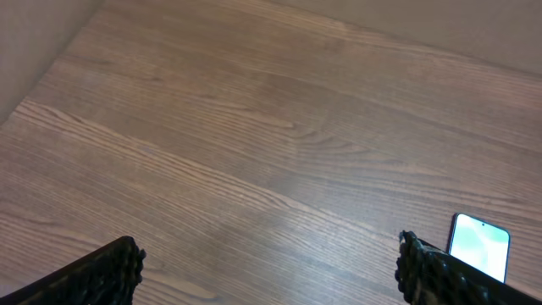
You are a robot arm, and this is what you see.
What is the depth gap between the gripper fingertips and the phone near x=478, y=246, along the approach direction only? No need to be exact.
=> 22 cm
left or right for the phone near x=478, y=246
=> right
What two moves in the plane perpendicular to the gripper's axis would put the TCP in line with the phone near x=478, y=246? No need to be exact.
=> right 29 cm / down 22 cm
